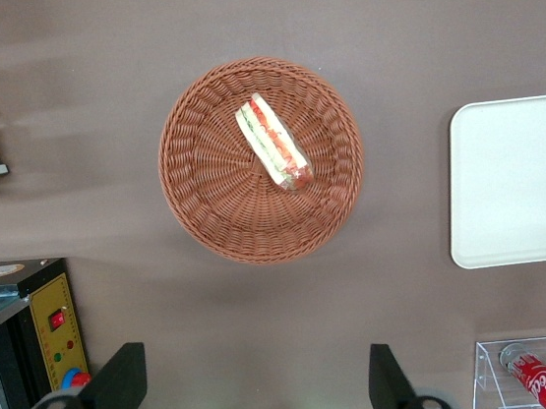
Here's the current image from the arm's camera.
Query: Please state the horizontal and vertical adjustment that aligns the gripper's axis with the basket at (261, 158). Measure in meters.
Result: left: 0.022, then up: 0.084
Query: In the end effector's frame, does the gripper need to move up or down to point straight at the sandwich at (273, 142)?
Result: up
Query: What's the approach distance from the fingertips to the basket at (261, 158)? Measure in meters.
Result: 0.345
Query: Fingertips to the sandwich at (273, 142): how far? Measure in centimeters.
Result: 36.7
